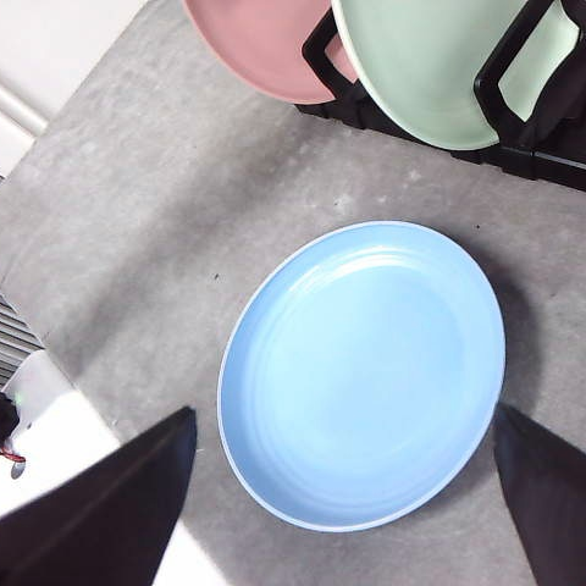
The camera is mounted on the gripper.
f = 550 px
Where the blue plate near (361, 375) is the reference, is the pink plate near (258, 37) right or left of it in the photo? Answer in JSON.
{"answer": "left"}
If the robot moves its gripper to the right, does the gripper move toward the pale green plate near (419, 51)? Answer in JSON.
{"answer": true}
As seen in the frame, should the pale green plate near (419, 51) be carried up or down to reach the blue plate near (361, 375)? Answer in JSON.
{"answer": "down"}
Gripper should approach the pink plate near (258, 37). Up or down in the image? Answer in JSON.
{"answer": "up"}
